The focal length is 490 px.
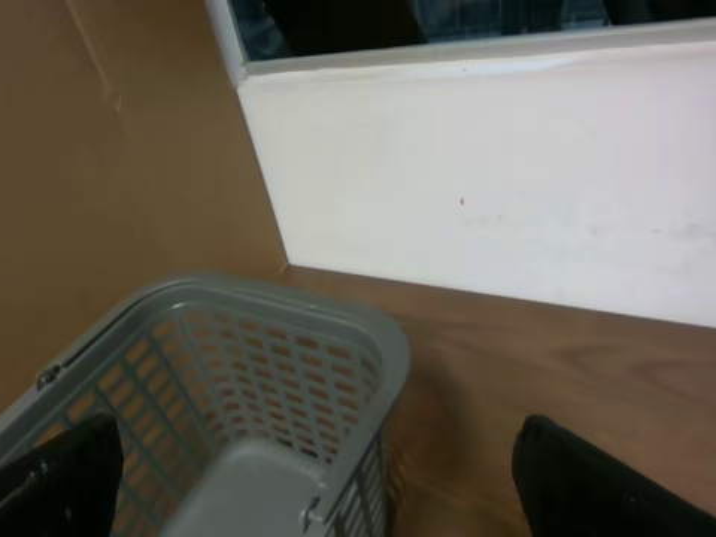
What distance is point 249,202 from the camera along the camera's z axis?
2.658 feet

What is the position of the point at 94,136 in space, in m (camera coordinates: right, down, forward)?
(-0.309, -0.155, 0.540)

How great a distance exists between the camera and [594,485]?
0.07 meters

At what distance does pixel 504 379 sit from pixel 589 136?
0.32 meters

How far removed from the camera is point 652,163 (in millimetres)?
593

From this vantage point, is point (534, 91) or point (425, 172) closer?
point (534, 91)

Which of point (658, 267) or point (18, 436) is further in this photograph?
point (658, 267)

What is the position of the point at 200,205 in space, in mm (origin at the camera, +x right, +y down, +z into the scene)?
(-237, -95, 709)

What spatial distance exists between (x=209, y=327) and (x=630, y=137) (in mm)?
522

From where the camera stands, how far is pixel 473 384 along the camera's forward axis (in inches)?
26.26

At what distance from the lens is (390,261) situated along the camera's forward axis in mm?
842

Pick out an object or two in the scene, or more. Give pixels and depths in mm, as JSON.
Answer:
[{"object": "grey basket", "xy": [279, 358], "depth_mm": 473}]

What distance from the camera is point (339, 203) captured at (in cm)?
81.0

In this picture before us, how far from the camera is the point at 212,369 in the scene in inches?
21.00

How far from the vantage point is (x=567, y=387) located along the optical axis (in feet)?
2.11

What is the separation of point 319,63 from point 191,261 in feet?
1.14

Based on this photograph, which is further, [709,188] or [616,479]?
[709,188]

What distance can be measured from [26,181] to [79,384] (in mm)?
228
